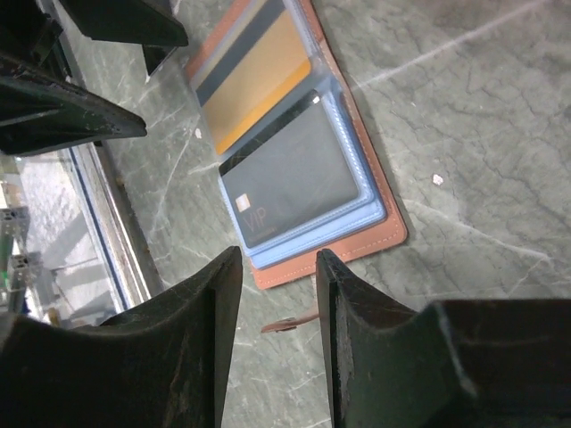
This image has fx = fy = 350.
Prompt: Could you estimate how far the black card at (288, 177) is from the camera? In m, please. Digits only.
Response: 0.178

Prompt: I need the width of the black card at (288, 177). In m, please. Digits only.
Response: 0.054

